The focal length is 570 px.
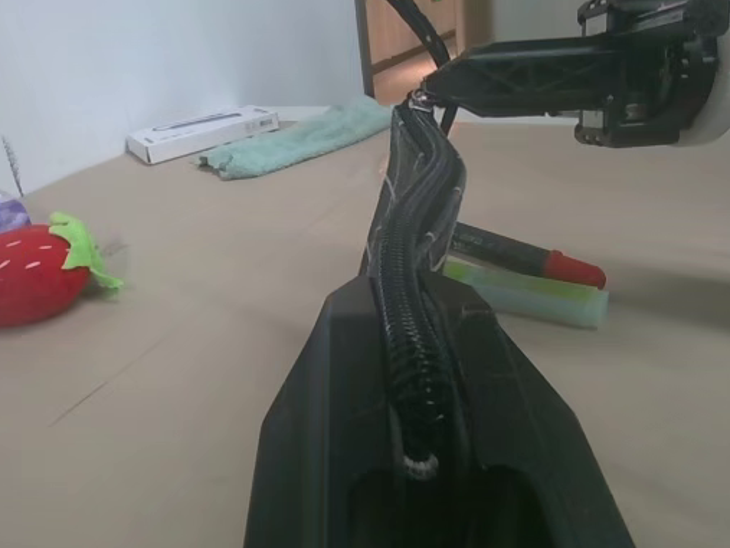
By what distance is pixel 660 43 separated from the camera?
21.6 cm

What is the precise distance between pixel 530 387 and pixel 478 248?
308mm

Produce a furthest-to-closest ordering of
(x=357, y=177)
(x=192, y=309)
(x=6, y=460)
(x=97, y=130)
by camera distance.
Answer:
1. (x=97, y=130)
2. (x=357, y=177)
3. (x=192, y=309)
4. (x=6, y=460)

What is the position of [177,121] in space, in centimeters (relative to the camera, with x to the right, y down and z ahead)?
(-27.7, -22.6, 82.4)

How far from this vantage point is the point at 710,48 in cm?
21.5

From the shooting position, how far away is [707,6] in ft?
0.687

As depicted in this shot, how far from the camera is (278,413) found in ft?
0.220

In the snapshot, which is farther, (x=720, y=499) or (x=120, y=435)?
(x=120, y=435)

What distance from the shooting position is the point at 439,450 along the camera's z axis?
60mm

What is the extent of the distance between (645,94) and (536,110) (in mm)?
42

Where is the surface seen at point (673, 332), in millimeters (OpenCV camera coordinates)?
(154, 30, 287)

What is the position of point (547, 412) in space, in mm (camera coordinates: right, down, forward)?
(20, 15, 64)

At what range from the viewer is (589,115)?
0.239 m

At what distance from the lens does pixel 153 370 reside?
31.1 centimetres

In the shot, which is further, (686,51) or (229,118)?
(229,118)

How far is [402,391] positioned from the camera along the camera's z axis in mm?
63

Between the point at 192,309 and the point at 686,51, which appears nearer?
the point at 686,51

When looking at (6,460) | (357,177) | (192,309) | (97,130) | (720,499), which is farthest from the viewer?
(97,130)

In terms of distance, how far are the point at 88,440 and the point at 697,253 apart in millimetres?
361

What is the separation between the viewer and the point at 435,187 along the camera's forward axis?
0.112 meters

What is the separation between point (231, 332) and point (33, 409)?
0.365ft

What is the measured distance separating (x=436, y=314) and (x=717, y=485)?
191 millimetres

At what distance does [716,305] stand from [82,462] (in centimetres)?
32.6
